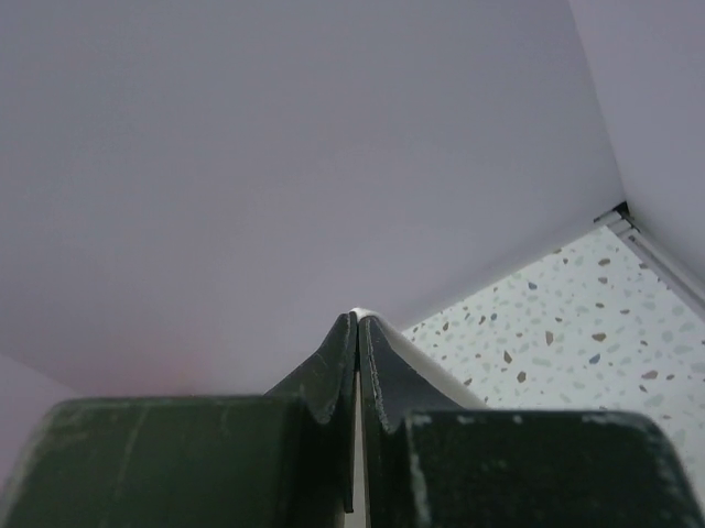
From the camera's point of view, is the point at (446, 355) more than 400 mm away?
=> Yes.
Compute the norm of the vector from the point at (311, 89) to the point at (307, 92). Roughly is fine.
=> 7 mm.
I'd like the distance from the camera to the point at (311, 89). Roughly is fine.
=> 612 mm.
